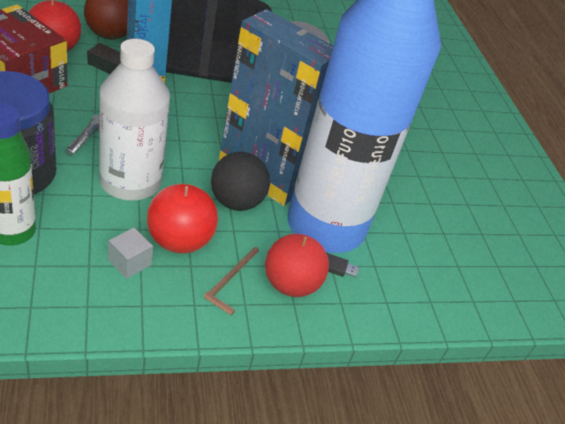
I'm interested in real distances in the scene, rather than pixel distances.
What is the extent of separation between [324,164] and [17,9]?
42.8 centimetres

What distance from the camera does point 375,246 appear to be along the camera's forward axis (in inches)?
29.08

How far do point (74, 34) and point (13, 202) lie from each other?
0.32 m

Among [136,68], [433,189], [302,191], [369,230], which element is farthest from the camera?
[433,189]

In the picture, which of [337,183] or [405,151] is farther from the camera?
[405,151]

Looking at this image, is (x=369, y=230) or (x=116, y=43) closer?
(x=369, y=230)

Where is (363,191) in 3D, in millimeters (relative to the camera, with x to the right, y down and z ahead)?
(77, -20, 662)

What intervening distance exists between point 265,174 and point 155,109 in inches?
5.13

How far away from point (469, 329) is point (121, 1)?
576mm

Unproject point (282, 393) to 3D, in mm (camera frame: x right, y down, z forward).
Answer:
(1, 354, 1362)

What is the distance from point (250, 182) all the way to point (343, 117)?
0.13 meters

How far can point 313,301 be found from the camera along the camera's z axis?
668 millimetres

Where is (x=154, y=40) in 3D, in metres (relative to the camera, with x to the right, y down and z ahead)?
(-0.134, -0.179, 0.726)

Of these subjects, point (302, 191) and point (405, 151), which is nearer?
point (302, 191)

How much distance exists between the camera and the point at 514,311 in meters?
0.71

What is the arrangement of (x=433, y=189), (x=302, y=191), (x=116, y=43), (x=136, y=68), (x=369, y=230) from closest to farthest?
(x=136, y=68) < (x=302, y=191) < (x=369, y=230) < (x=433, y=189) < (x=116, y=43)

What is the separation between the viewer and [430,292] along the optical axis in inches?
27.78

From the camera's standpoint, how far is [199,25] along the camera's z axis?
97.0cm

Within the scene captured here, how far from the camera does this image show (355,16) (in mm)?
571

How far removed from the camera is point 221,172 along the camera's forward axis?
0.70 metres

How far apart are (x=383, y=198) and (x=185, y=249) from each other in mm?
256

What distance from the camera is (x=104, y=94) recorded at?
64.7 cm

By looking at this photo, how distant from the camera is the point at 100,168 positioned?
2.334ft
